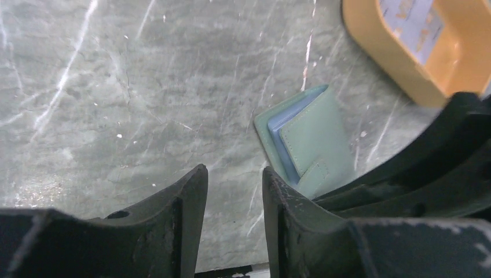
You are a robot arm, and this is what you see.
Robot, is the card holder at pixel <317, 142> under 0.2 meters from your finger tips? yes
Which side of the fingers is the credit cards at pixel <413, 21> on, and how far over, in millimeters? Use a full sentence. Measured left/right from the fingertips, the credit cards at pixel <413, 21> sits 162 millimeters to the right.
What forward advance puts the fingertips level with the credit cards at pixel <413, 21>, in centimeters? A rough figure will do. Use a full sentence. Ignoring sideways offset, the credit cards at pixel <413, 21> is ahead of the fingertips along the gripper's axis by 15 centimeters.
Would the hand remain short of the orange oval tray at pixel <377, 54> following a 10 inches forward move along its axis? no
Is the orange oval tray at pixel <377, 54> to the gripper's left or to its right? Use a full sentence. Relative to my fingers, the orange oval tray at pixel <377, 54> is on my right.
